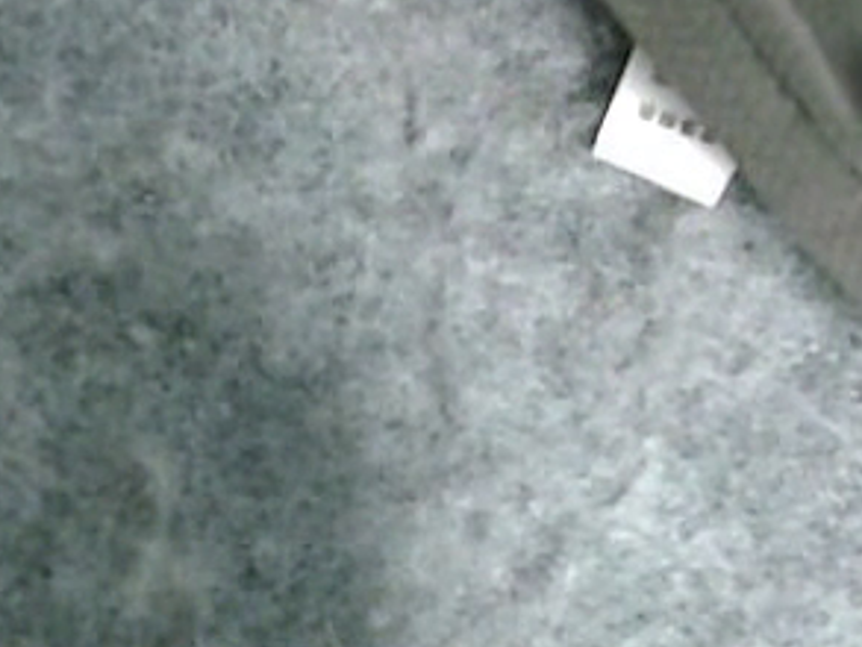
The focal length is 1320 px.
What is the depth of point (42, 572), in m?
0.129
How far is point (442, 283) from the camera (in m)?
0.135
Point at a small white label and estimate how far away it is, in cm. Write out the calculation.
Location: (660, 130)
Endpoints: (610, 101), (732, 159)
Apparent size = √((732 - 610)² + (159 - 101)²) = 135 px
Actual size ≈ 1.4 cm
Depth = focal length × actual size / apparent size = 1320 × 1.4 / 135 = 13.7 cm
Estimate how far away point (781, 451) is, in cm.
13.8
